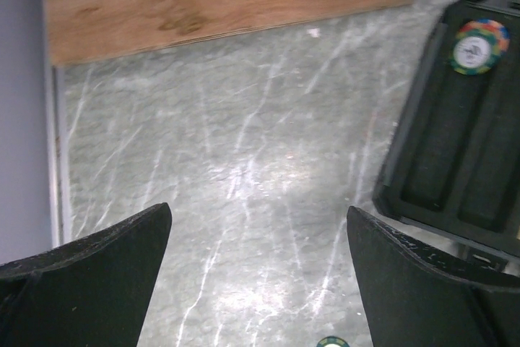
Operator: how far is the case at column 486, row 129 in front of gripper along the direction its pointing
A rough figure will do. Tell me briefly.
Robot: 0.12 meters in the pointing direction.
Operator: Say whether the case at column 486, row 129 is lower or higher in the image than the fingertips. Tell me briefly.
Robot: In the image, the case at column 486, row 129 appears higher than the fingertips.
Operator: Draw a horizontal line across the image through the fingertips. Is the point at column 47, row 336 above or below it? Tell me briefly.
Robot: In the image, the point at column 47, row 336 is below the fingertips.
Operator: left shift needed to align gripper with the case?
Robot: no
